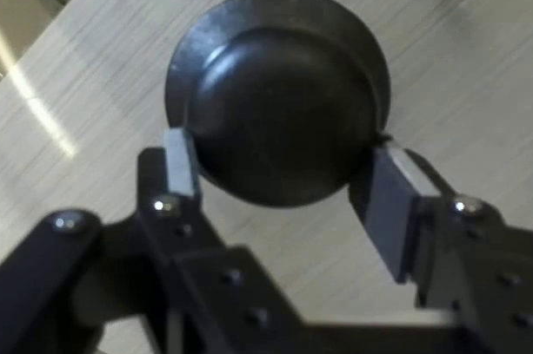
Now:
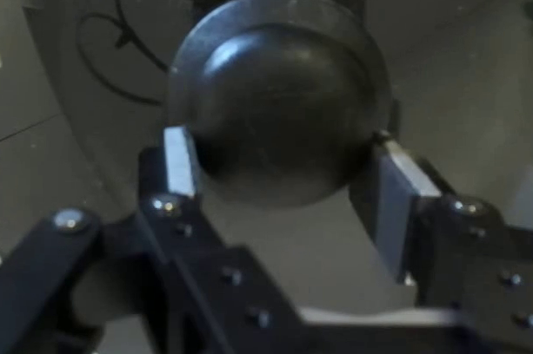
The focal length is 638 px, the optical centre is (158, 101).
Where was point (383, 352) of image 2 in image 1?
on the gripper
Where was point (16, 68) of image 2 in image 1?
out of view
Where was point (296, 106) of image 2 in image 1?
moved
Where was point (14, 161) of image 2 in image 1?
out of view
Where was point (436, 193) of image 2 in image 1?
on the gripper
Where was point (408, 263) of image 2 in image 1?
on the gripper
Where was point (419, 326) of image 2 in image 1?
on the gripper
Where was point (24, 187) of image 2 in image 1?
out of view
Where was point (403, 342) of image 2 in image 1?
on the gripper
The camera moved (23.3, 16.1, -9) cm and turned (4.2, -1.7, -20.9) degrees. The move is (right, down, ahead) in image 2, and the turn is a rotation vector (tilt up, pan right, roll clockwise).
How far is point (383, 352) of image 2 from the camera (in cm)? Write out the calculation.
Same point in image 1: it moves with the camera, so can't triangulate
Depth: about 9.2 cm
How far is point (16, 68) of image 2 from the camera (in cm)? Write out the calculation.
Same point in image 1: out of view, so can't triangulate
Depth: about 21.3 cm
